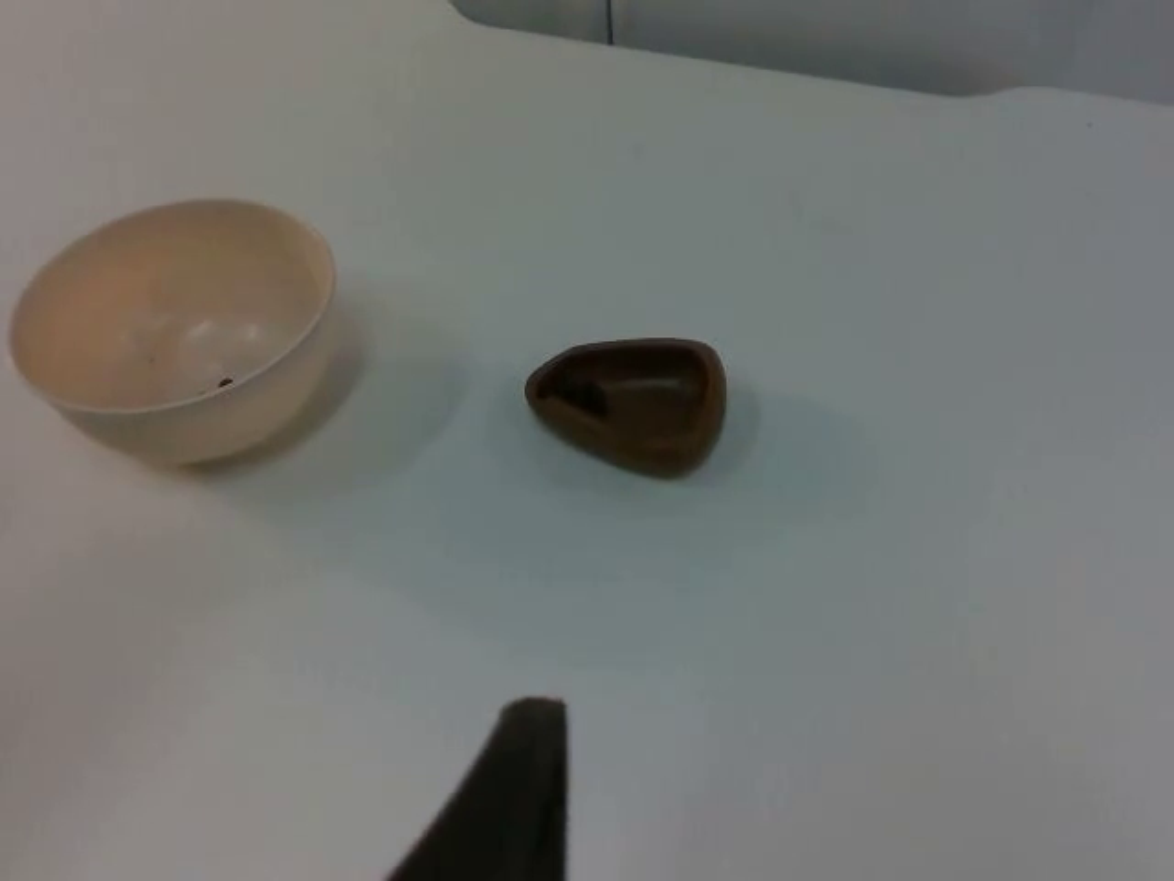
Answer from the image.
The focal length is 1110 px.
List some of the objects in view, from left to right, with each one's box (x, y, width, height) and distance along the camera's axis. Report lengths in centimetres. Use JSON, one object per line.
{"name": "beige bowl", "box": [9, 200, 327, 264], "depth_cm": 57.5}
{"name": "brown wooden bowl", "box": [525, 338, 201, 139], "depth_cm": 52.9}

